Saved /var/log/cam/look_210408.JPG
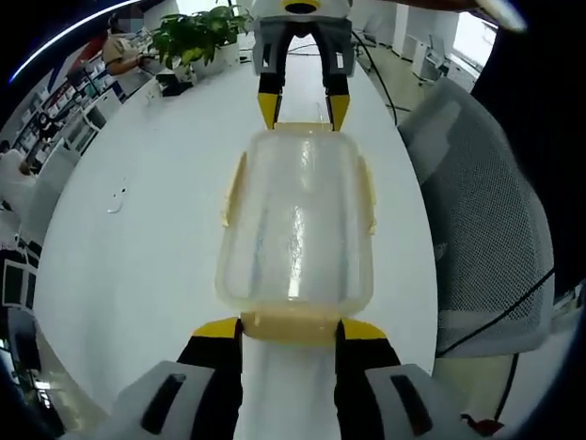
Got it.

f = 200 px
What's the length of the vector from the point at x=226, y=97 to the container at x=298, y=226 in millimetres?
roughly 478 millimeters
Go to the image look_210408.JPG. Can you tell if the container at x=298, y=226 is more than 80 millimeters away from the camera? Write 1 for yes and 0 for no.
1
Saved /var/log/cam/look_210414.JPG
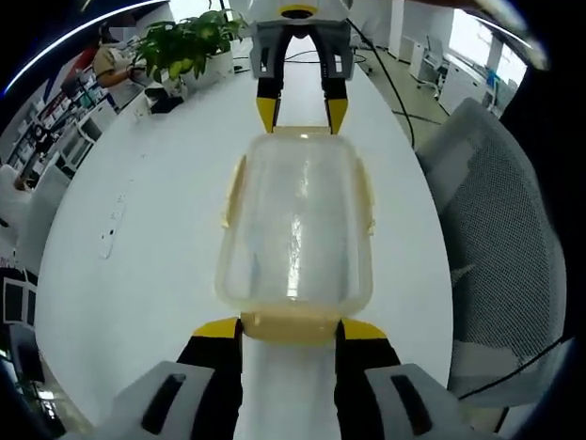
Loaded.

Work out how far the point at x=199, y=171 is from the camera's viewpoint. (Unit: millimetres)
roughly 316 millimeters
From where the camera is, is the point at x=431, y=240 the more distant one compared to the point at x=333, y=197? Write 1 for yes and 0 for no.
1
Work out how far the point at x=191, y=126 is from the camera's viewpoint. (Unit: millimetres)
roughly 400 millimeters
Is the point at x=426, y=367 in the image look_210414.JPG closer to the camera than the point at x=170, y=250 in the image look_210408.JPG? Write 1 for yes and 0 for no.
1
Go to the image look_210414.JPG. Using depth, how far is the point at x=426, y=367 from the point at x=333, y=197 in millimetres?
roughly 238 millimeters
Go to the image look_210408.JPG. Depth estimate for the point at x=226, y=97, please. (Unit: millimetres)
roughly 443 millimeters
